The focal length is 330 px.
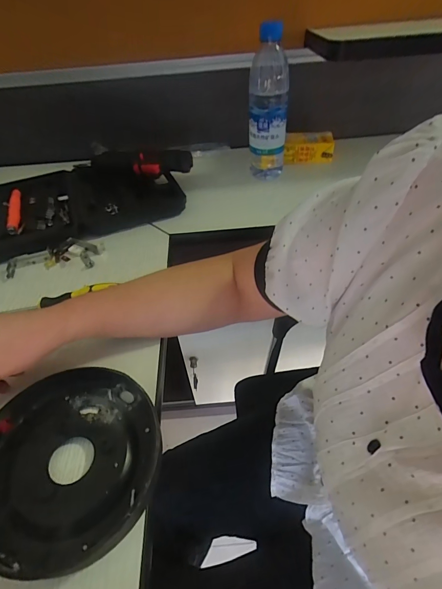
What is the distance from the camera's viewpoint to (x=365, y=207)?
24.8 centimetres

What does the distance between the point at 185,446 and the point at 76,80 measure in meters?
0.691

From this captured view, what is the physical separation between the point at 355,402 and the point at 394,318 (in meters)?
0.075

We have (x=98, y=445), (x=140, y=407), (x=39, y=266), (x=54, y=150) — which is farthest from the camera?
(x=54, y=150)

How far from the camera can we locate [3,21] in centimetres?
51.3

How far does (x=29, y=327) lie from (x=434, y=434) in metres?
0.326

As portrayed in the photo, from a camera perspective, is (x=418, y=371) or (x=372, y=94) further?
(x=372, y=94)

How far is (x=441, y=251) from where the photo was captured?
220 millimetres

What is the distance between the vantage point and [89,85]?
600 millimetres

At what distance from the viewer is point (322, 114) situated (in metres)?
0.628

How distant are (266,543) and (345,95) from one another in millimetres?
766

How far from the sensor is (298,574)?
420mm

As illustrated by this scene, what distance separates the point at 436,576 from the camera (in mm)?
183

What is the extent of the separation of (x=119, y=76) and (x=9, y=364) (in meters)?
0.561

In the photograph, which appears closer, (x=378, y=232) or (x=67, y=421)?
(x=378, y=232)

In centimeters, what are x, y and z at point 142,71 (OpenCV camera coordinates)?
(-14.3, -40.8, 60.1)

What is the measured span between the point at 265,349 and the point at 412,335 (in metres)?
0.613

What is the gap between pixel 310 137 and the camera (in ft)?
2.100

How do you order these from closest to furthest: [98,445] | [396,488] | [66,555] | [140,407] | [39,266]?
[396,488]
[66,555]
[98,445]
[140,407]
[39,266]

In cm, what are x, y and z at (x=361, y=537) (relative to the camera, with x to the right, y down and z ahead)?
(9.8, 16.9, 22.8)

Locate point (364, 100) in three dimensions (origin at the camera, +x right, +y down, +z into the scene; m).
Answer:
(0.278, -0.375, 0.638)

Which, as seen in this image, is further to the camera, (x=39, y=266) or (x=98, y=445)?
(x=39, y=266)

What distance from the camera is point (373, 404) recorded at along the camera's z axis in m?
0.256
